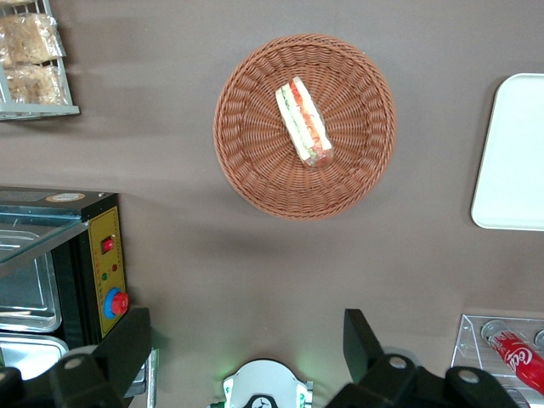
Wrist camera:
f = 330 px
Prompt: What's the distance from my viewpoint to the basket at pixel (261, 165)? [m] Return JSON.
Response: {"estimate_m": 0.595}

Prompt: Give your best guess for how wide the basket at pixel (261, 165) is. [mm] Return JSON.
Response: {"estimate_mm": 291}

